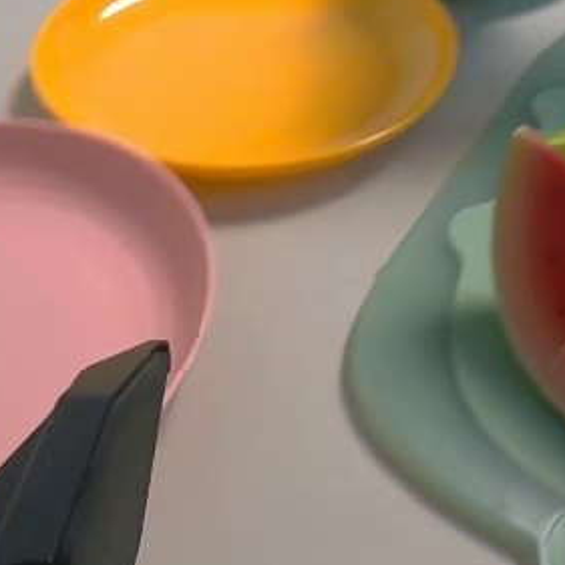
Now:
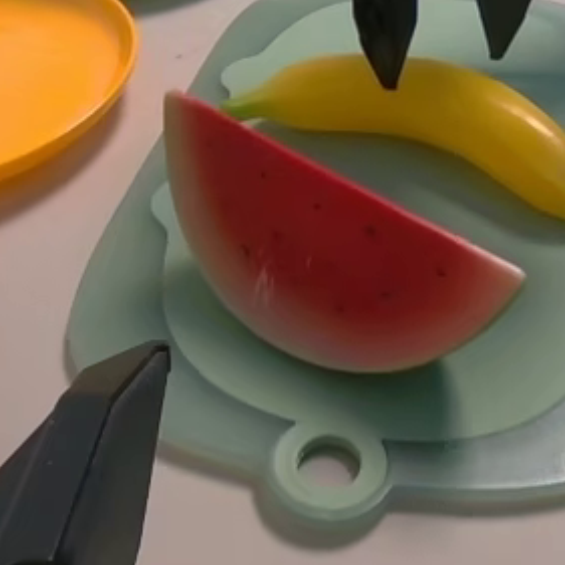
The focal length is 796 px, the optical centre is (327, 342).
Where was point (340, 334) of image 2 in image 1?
out of view
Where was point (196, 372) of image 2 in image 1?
[477, 424]
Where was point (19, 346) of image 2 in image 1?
[297, 346]
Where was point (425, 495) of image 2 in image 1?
out of view
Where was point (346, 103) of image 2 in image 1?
out of view
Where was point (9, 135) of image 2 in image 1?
[315, 126]
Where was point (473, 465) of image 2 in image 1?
out of view
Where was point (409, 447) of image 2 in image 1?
out of view
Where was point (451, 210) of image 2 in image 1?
out of view
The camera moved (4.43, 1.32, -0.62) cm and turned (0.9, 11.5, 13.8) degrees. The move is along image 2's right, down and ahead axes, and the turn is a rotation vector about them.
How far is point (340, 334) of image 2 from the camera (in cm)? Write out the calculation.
Same point in image 1: out of view, so can't triangulate
Depth by eye ≈ 23.2 cm
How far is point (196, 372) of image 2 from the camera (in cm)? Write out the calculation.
Same point in image 1: (477, 424)
Lens distortion: small
Corrected for the turn = (477, 424) rotated by (-0.9, -11.5, -13.8) degrees = (333, 416)
Shift in x = 333 - 196 = 137 px
Pixels from centre = 333 - 327 = 6 px
Depth = (focal length * move right - pixels from centre * move ahead) / shift = (796 * 4.43 - 6 * (-0.62)) / 137 = (3526.28 - (-3.72)) / 137 = 3530 / 137 = 25.8 cm
